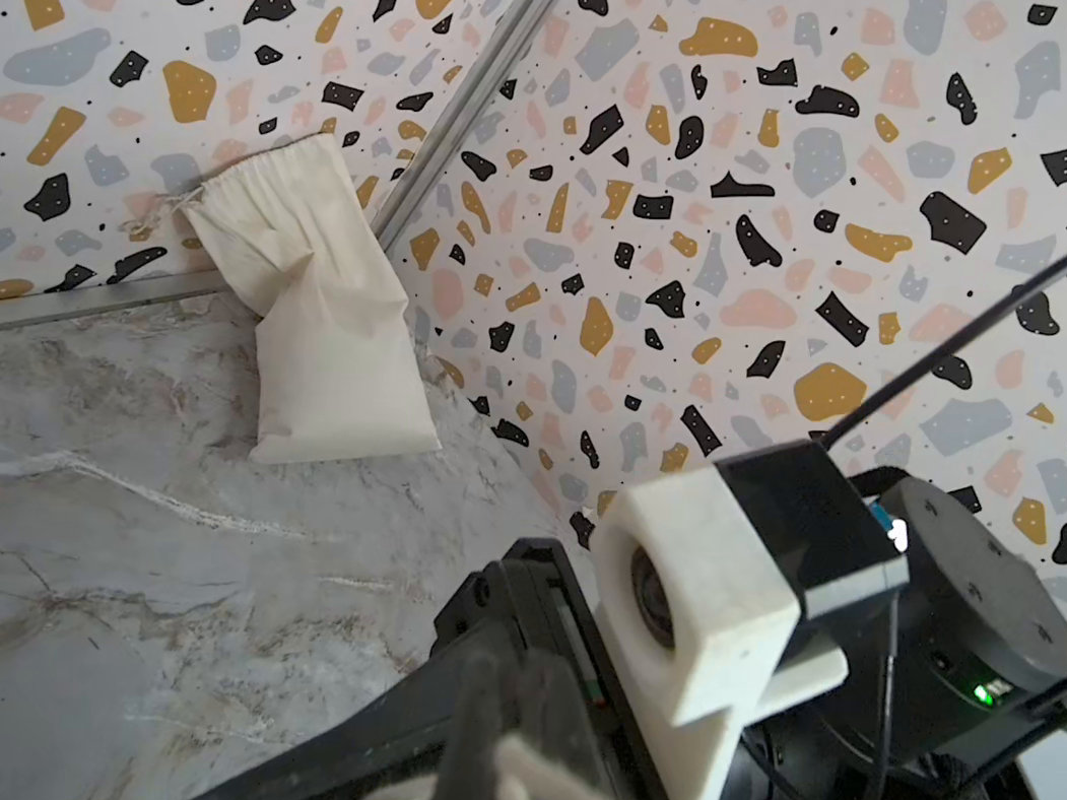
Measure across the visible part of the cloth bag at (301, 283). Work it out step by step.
Actual span ≈ 27.1 cm
Edge pixels: (263, 153), (352, 457)
Span in pixels = sqrt((352 - 263)^2 + (457 - 153)^2) = 317 px
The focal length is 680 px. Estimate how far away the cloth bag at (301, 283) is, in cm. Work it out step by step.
Distance = focal length * actual span / span in pixels = 680 * 27.1 / 317 = 58.1 cm
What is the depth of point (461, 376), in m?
0.893
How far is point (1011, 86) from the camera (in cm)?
58.9
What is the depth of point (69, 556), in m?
0.442
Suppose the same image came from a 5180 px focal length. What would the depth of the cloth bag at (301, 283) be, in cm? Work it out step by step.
Distance = focal length * actual span / span in pixels = 5180 * 27.1 / 317 = 442.8 cm
